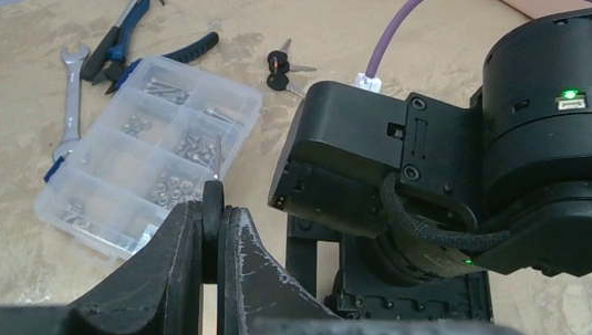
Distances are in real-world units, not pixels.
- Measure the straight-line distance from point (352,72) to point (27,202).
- 37.0 cm.
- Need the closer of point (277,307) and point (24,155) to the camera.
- Point (277,307).
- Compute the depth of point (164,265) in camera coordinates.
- 9.1 cm.
